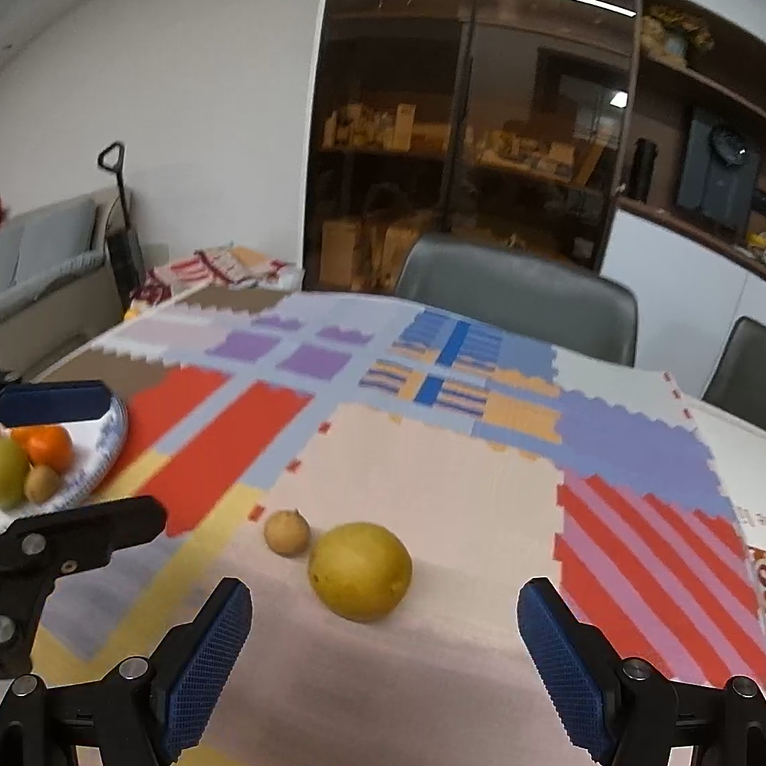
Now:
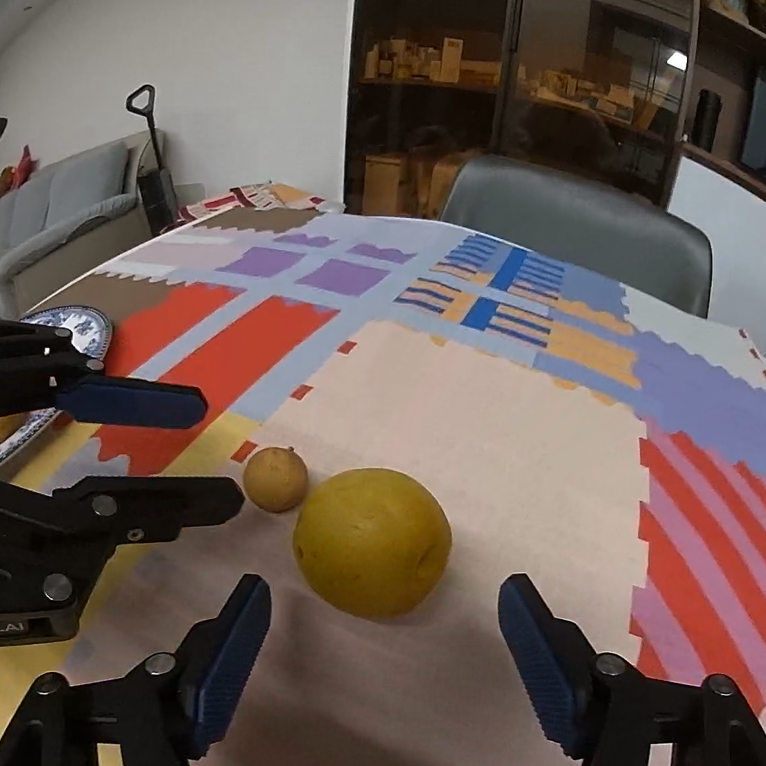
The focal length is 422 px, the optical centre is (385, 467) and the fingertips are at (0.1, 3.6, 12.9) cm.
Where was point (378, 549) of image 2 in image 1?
[364, 572]
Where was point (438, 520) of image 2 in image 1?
[402, 553]
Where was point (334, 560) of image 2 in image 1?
[338, 581]
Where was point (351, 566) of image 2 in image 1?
[349, 585]
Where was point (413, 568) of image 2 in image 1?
[388, 584]
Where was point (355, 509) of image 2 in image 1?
[350, 549]
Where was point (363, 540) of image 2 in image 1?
[355, 567]
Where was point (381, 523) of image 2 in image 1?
[367, 556]
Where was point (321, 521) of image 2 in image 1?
[327, 558]
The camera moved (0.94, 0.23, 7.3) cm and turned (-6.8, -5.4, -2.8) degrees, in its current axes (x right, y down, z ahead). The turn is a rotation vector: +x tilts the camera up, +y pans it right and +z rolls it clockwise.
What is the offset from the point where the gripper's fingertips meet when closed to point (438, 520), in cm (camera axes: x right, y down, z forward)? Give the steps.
In image 1: (402, 553)
Lens distortion: too large to triangulate
Estimated depth ~ 12.5 cm
Right of the camera = (x - centre x) * depth / focal length = (438 - 385) * 12.5 / 422 = 1.6 cm
Down from the camera = (y - centre y) * depth / focal length = (520 - 467) * 12.5 / 422 = 1.6 cm
From the fingertips = (right, down, depth) - fingertips = (1.6, 1.6, 12.5) - (0.1, 3.6, 12.9) = (1.5, -2.0, -0.4) cm
Between the fingers? no
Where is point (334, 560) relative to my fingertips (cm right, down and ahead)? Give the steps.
In image 1: (338, 581)
Lens distortion: small
With the camera's turn undone = (338, 581) rotated by (6.8, 5.4, 2.8) degrees = (375, 527)
Disparity in x = 375 - 334 = 41 px
Pixels from centre = 375 - 385 = -10 px
Depth = (focal length * move right - pixels from centre * move ahead) / disparity = (422 * 0.94 - (-10) * 7.3) / 41 = (396.68 - (-73)) / 41 = 469.68 / 41 = 11.5 cm
Right of the camera = (x - centre x) * depth / focal length = (334 - 385) * 11.5 / 422 = -1.4 cm
Down from the camera = (y - centre y) * depth / focal length = (560 - 467) * 11.5 / 422 = 2.5 cm
From the fingertips = (right, down, depth) - fingertips = (-1.4, 2.5, 11.5) - (0.1, 3.6, 12.9) = (-1.5, -1.1, -1.4) cm
Between the fingers? maybe
